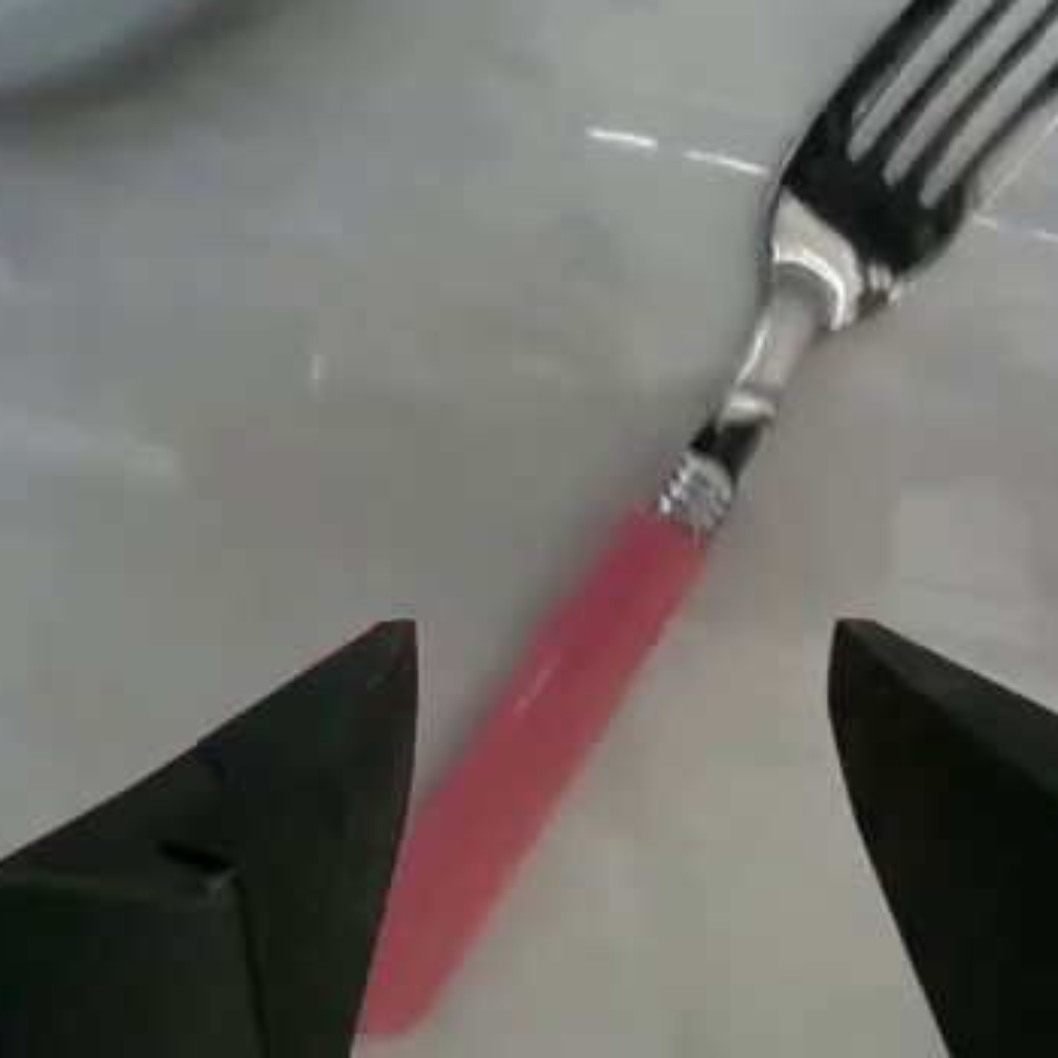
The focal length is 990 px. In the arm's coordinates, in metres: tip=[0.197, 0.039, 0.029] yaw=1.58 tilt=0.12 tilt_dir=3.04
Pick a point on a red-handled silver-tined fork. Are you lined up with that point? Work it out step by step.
Red-handled silver-tined fork: at (635, 586)
Spot straight below the gripper: (619, 576)
Gap right in the image ≈ 0.003 m
Gap up in the image ≈ -0.001 m
Image right, in the arm's axes = (cos(yaw), sin(yaw)) = (cos(1.58), sin(1.58)) = (-0.009, 1.000)
Image up, in the arm's axes = (-sin(yaw), cos(yaw)) = (-1.000, -0.009)
Move = gap right × image right + gap up × image up = 0.003 × (-0.009, 1.000) + (-0.001) × (-1.000, -0.009) = (0.001, 0.003) m
Target = tip + move = (0.197, 0.039) + (0.001, 0.003) = (0.198, 0.042) m
Length of the move = √(0.001² + 0.003²) = 0.003 m
Lined up (within 0.02 m)? 0.003 < 0.02, so yes
